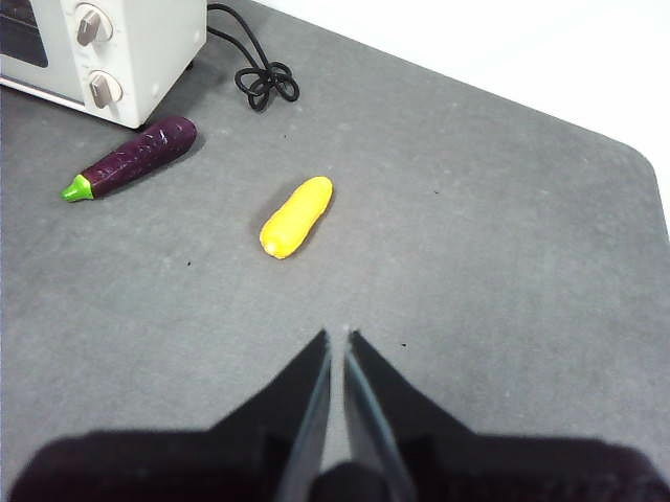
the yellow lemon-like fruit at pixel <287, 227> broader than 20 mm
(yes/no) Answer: Yes
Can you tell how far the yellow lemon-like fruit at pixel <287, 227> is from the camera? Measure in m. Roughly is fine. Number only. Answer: 0.51
